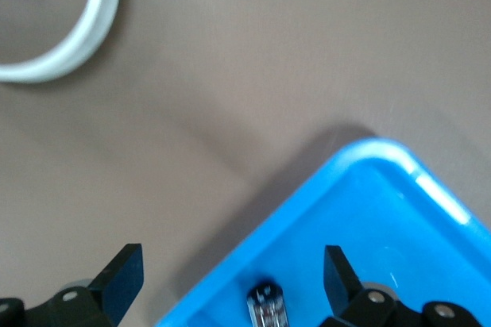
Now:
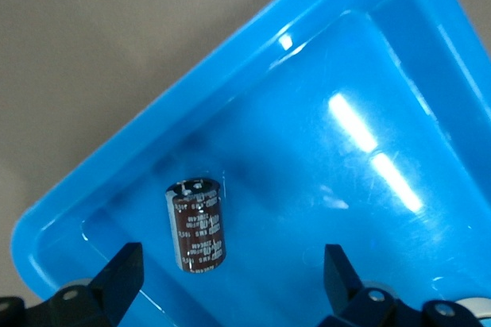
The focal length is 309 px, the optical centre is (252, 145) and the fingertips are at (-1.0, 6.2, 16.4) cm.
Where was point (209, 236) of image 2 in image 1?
out of view
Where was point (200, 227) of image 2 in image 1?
[274, 325]
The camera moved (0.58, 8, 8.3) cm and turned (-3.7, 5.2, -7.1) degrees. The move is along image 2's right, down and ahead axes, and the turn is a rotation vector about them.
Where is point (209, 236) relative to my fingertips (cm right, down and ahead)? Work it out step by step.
Same point in image 1: out of view, so can't triangulate
Depth by eye ~ 16.7 cm
Right of the camera = (x - centre x) * depth / focal length = (209 - 252) * 16.7 / 309 = -2.3 cm
Down from the camera = (y - centre y) * depth / focal length = (236 - 145) * 16.7 / 309 = 4.9 cm
From the fingertips = (right, down, depth) - fingertips = (-2.3, 4.9, 16.7) - (-1.0, 6.2, 16.4) = (-1.3, -1.3, 0.3) cm
Is that point where the fingertips would close? maybe
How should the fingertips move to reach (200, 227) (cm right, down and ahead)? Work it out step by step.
Same point in image 1: (274, 325)
Lens distortion: small
With the camera's turn undone = (274, 325) rotated by (3.7, -5.2, 7.1) degrees = (225, 299)
Shift in y = 299 - 227 = 72 px
Pixels from centre = 299 - 145 = 154 px
Depth = (focal length * move down - pixels from centre * move ahead) / shift = (309 * 8 - 154 * 8.3) / 72 = (2472 - 1278.2) / 72 = 1193.8 / 72 = 16.6 cm
Right of the camera = (x - centre x) * depth / focal length = (200 - 252) * 16.6 / 309 = -2.8 cm
Down from the camera = (y - centre y) * depth / focal length = (227 - 145) * 16.6 / 309 = 4.4 cm
From the fingertips = (right, down, depth) - fingertips = (-2.8, 4.4, 16.6) - (-1.0, 6.2, 16.4) = (-1.8, -1.8, 0.2) cm
Is that point where the fingertips would close? no
